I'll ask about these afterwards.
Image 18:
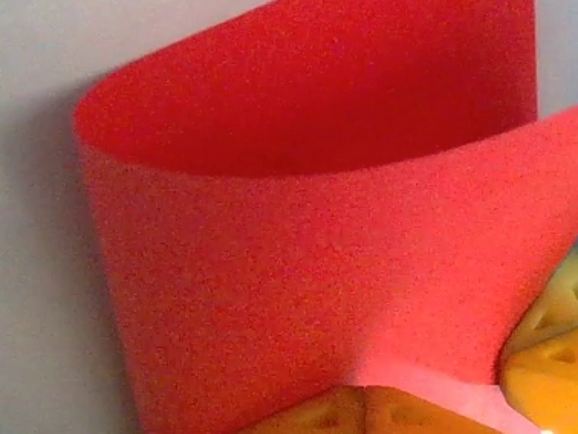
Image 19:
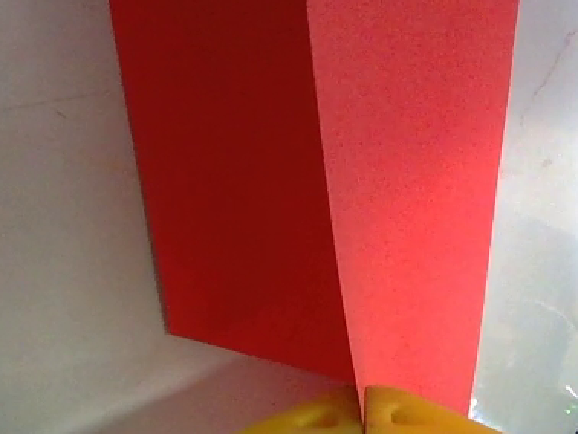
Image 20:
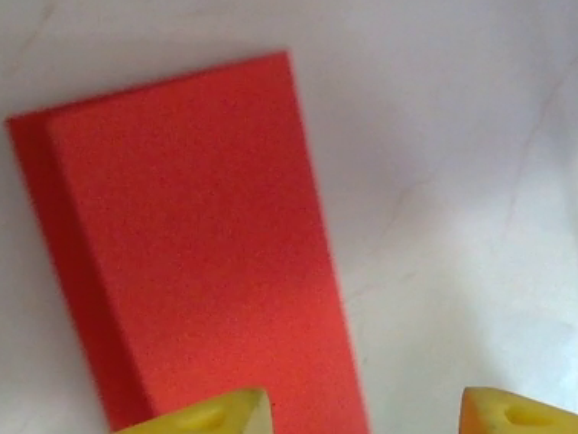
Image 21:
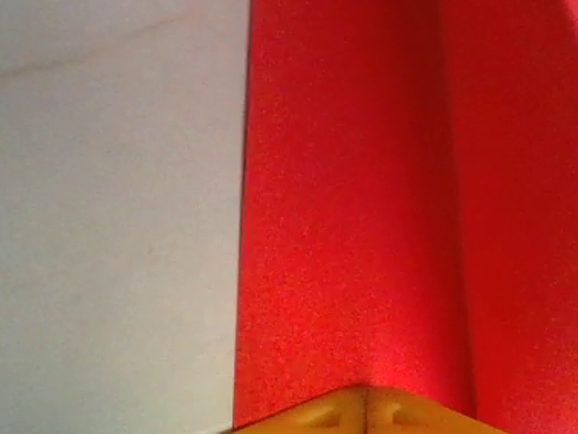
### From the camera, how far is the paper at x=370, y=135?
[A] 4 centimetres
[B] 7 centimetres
[B] 7 centimetres

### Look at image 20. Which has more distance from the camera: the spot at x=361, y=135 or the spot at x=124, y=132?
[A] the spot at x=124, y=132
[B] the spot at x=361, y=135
[B] the spot at x=361, y=135

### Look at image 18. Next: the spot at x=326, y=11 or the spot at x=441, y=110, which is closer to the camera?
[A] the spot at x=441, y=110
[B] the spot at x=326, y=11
[B] the spot at x=326, y=11

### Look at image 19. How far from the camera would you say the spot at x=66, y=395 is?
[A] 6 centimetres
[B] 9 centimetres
[B] 9 centimetres

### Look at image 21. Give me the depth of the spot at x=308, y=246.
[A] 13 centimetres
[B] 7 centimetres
[B] 7 centimetres

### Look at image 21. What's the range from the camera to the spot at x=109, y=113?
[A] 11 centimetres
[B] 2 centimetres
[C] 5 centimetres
[C] 5 centimetres

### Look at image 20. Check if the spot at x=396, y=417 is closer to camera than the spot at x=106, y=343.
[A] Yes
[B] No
[B] No

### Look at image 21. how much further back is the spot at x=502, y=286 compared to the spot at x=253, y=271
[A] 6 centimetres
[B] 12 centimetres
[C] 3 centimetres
[C] 3 centimetres

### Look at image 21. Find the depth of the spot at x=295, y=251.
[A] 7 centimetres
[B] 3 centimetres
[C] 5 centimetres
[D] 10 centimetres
[A] 7 centimetres

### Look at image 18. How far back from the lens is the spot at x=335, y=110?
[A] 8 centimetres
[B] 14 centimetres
[A] 8 centimetres

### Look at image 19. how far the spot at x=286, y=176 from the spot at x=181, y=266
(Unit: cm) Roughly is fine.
2 centimetres

